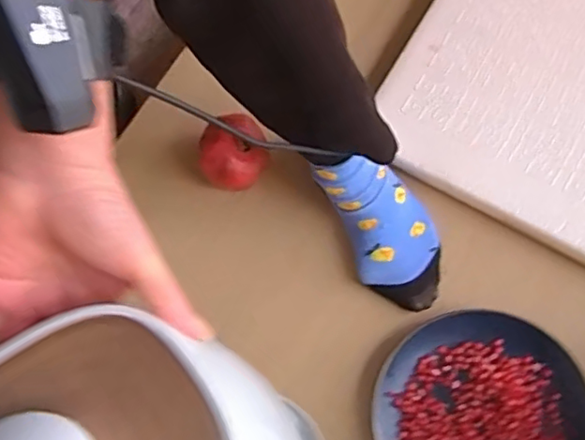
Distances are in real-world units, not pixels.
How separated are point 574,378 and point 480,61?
354 mm

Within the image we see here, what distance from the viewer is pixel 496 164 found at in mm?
638

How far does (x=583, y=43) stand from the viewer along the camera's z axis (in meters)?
0.683

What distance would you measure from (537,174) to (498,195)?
1.94 inches

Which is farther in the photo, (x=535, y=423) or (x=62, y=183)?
(x=535, y=423)

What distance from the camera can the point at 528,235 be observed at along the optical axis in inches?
25.40

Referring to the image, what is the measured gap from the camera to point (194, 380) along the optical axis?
0.908 feet

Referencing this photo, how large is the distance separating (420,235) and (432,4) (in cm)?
28.1

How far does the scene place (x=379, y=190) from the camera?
62.0 cm

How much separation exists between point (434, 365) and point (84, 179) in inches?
16.71

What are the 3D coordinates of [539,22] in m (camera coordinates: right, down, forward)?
(0.282, -0.224, 0.689)

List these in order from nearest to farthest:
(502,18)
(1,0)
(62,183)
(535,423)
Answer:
(1,0), (62,183), (535,423), (502,18)

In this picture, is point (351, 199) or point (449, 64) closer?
point (351, 199)

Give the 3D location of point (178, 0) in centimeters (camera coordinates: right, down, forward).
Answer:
(-6.7, -12.9, 36.5)

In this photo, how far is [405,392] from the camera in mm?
590

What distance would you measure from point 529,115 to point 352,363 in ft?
1.081

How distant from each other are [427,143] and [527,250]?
160mm

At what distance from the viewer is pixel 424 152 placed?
0.648m

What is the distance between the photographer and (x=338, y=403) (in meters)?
0.607

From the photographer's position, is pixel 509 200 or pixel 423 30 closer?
pixel 509 200

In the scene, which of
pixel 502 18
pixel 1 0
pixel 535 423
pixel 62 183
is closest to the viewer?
pixel 1 0

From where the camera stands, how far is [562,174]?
2.072ft

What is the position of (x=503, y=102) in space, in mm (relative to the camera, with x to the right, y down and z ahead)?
(234, -128, 664)
